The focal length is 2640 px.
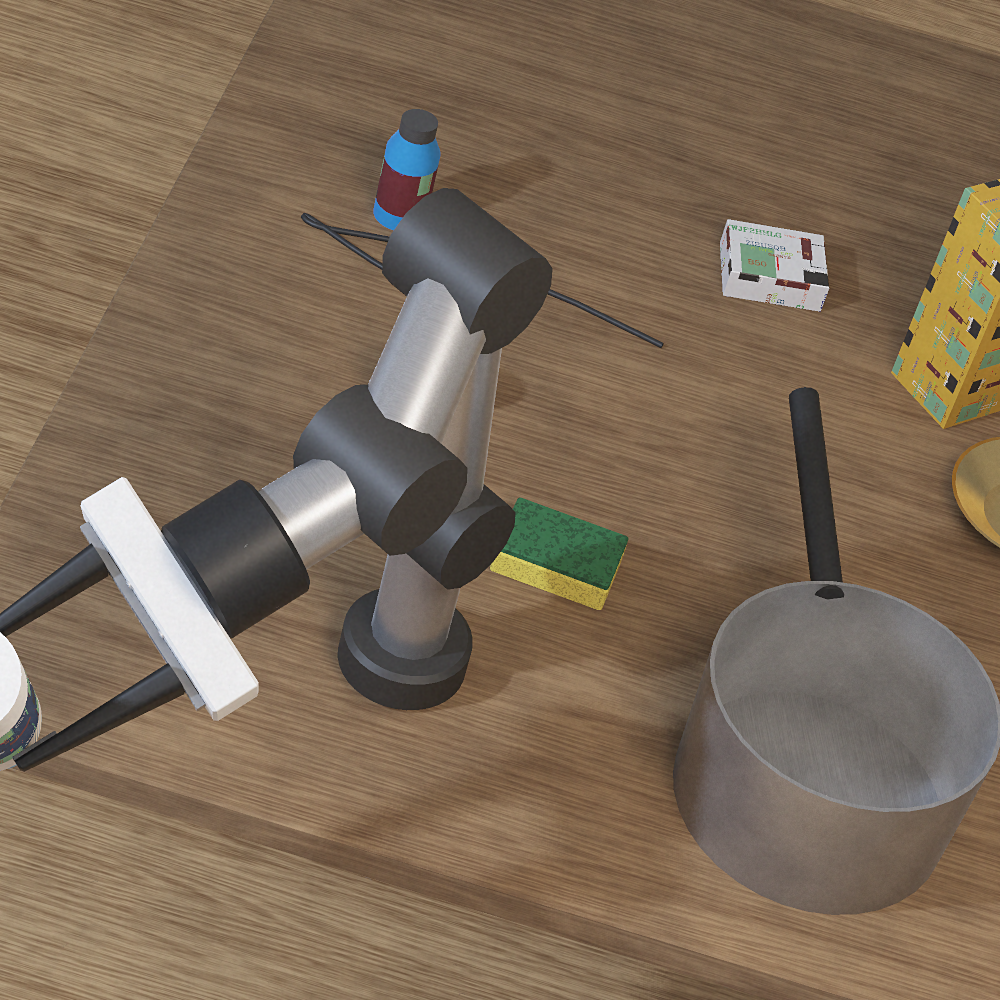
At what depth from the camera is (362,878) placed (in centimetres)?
282.1

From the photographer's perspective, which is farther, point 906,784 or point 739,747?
point 906,784

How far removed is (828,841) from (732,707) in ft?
0.614

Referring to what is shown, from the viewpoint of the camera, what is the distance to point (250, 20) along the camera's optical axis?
3884 mm

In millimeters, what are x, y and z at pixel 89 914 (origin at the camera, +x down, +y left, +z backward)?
(427, 423, -2721)

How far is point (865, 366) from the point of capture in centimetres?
217.1

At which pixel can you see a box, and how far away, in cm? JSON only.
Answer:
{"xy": [773, 265], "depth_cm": 219.7}

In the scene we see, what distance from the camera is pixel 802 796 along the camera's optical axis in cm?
168.1

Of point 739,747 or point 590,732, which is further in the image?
point 590,732

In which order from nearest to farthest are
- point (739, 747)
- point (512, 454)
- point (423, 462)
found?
1. point (423, 462)
2. point (739, 747)
3. point (512, 454)

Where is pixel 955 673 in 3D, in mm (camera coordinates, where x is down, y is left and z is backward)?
(119, -312, -1809)

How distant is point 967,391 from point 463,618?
0.512 meters

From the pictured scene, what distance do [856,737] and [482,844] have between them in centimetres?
29.9

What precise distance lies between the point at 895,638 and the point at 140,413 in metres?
0.581

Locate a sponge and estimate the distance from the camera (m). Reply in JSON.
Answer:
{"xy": [561, 554], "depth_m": 1.907}

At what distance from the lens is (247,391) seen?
79.00 inches

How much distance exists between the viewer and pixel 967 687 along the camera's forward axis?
180.0 centimetres

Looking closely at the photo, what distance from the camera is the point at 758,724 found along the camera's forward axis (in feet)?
6.105

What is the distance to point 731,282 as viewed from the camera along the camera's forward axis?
2.189 metres
